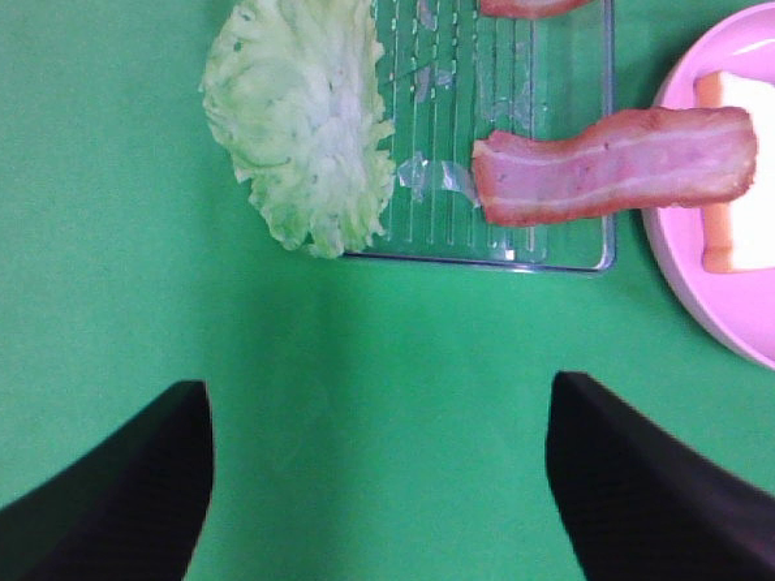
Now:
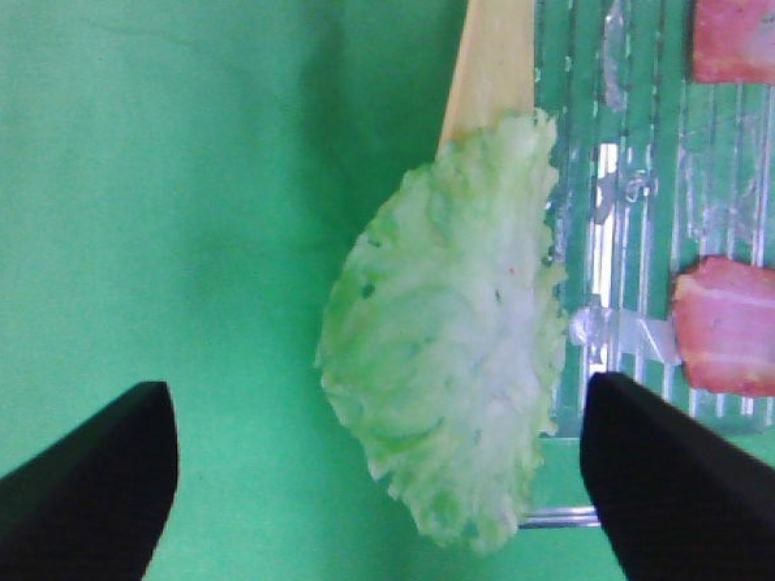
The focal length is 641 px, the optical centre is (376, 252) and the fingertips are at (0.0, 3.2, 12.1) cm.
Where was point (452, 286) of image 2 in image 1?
[296, 64]
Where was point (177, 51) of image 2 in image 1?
out of view
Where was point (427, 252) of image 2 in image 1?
[279, 33]
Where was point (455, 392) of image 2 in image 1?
[298, 142]
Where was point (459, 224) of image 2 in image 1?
[301, 20]
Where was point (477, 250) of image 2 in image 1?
[314, 45]
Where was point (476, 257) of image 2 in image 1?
[313, 49]
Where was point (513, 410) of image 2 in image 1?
[342, 173]
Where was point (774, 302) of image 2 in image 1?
[540, 161]
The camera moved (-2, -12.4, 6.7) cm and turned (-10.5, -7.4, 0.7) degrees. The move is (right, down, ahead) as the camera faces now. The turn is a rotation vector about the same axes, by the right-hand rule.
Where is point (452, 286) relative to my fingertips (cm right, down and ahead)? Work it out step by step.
Match in image 1: (296, 64)
Lens distortion: small
With the camera's turn undone = (296, 64) rotated by (10.5, 7.4, -0.7) degrees = (373, -70)
Parallax in y = -70 - 286 = -356 px
Pixels from centre = -70 - 252 = -322 px
Depth = (focal length · move down - pixels from centre · move ahead) / parallax = (641 · (-12.4) - (-322) · 6.7) / (-356) = (-7948.4 - (-2157.4)) / (-356) = -5791 / (-356) = 16.3 cm
Right of the camera = (x - centre x) · depth / focal length = (452 - 376) · 16.3 / 641 = 1.9 cm
Down from the camera = (y - centre y) · depth / focal length = (286 - 252) · 16.3 / 641 = 0.9 cm
Offset = (right, down, depth) - fingertips = (1.9, 0.9, 16.3) - (0.0, 3.2, 12.1) = (1.9, -2.3, 4.2) cm
Would closing now pinch that exact spot? no
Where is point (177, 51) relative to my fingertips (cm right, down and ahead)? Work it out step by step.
Match in image 1: out of view, so can't triangulate
Estimated depth ≈ 21.5 cm
Right of the camera = (x - centre x) · depth / focal length = (177 - 376) · 21.5 / 641 = -6.7 cm
Down from the camera = (y - centre y) · depth / focal length = (51 - 252) · 21.5 / 641 = -6.7 cm
Offset = (right, down, depth) - fingertips = (-6.7, -6.7, 21.5) - (0.0, 3.2, 12.1) = (-6.7, -9.9, 9.4) cm
Would closing now pinch that exact spot? no
